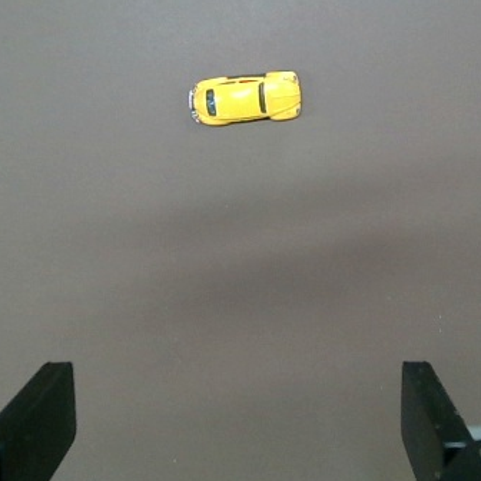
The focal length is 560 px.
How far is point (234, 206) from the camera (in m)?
0.583
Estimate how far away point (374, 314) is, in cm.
60.4
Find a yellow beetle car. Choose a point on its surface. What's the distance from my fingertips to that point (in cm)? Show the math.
Where the fingertips would meet: at (240, 370), depth ≈ 16.4 cm
Yellow beetle car: at (221, 100), depth ≈ 53.4 cm
Ahead = object depth - fingertip depth = 53.4 - 16.4 = 37.0 cm
Right of the fingertips ≈ -4.1 cm
Down from the fingertips ≈ -12.0 cm
Total distance = √(ahead² + right² + down²) = √(37.0² + (-4.1)² + (-12.0)²) = 39.1 cm
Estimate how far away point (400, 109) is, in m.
0.568
